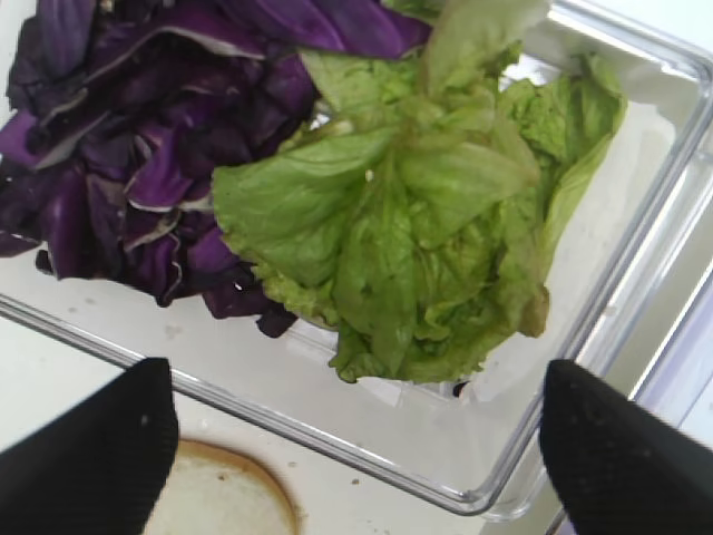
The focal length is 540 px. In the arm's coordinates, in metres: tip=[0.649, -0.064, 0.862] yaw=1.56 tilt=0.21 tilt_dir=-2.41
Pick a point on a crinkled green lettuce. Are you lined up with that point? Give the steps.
Crinkled green lettuce: at (404, 223)
Where the gripper would land: (380, 321)
Error right in the image ~ 0.007 m
Error up in the image ~ 0.031 m
Image right, in the arm's axes = (cos(yaw), sin(yaw)) = (cos(1.56), sin(1.56)) = (0.011, 1.000)
Image up, in the arm's axes = (-sin(yaw), cos(yaw)) = (-1.000, 0.011)
Move = error right * image right + error up * image up = 0.007 * (0.011, 1.000) + 0.031 * (-1.000, 0.011) = (-0.031, 0.007) m
Goal = tip + move = (0.649, -0.064) + (-0.031, 0.007) = (0.618, -0.057) m
Distance to move = sqrt((-0.031)**2 + 0.007**2) = 0.032 m
Lined up (within 0.02 m)? 0.032 >= 0.02, so no
